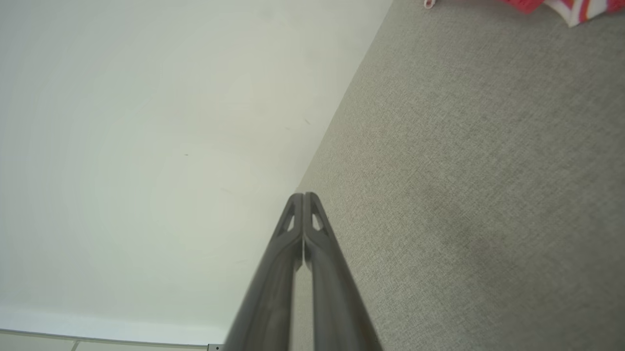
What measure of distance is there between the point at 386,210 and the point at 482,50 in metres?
0.145

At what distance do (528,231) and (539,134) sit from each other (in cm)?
5.4

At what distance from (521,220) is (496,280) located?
0.036 meters

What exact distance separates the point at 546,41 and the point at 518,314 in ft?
0.511

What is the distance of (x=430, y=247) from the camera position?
17.0 cm

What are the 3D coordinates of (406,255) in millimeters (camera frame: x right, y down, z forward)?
(75, 50, 189)

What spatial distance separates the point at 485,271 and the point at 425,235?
0.047m

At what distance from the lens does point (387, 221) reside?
0.220 metres

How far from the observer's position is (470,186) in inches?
6.09

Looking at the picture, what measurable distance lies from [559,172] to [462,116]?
7.7 cm

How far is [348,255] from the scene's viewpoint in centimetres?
26.1

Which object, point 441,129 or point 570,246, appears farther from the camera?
point 441,129

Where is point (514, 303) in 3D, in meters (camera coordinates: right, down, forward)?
(0.105, 0.058, 0.119)

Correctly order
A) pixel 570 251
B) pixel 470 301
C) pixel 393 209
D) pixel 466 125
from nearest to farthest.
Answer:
pixel 570 251 → pixel 470 301 → pixel 466 125 → pixel 393 209

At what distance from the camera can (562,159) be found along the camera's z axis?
113 mm

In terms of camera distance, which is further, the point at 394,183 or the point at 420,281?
the point at 394,183

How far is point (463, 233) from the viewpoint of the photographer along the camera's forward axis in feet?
0.497

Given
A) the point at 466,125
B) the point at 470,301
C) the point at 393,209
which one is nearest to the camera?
the point at 470,301

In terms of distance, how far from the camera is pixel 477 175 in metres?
0.152

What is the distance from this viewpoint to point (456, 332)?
0.141m

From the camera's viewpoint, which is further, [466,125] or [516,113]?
[466,125]

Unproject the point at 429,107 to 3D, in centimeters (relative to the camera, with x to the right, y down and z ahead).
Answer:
(10.4, -7.5, 20.8)

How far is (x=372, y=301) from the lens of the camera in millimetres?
210
